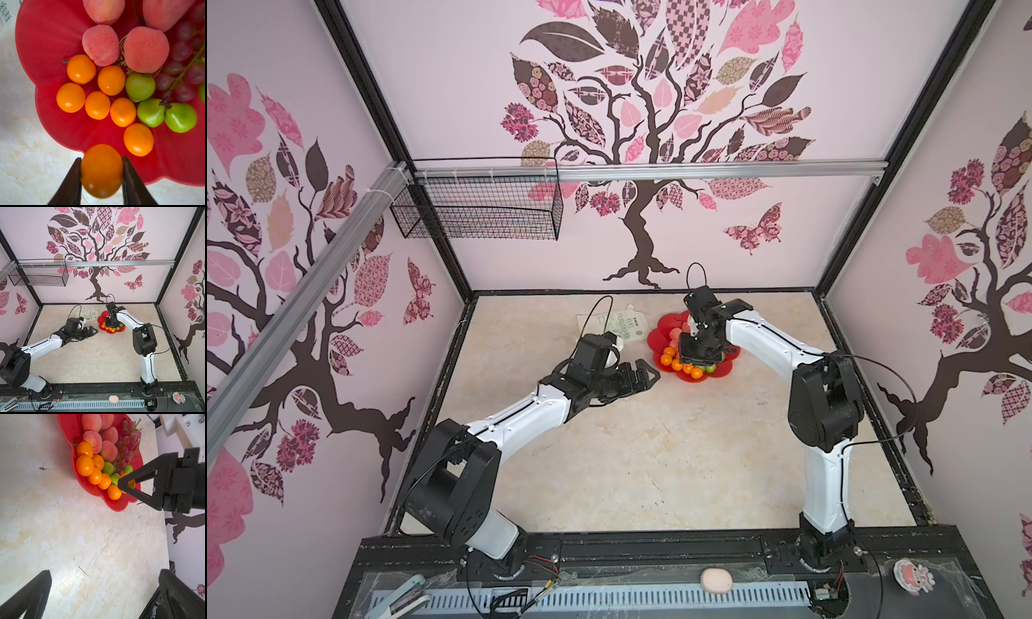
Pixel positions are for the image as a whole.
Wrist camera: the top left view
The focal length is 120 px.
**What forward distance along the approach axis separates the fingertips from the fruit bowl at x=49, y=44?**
Approx. 8.4 cm.

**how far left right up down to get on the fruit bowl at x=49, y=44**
Correction is 6.0 cm left and 7.9 cm up.

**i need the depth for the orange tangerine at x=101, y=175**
Roughly 7.4 cm from the viewpoint.

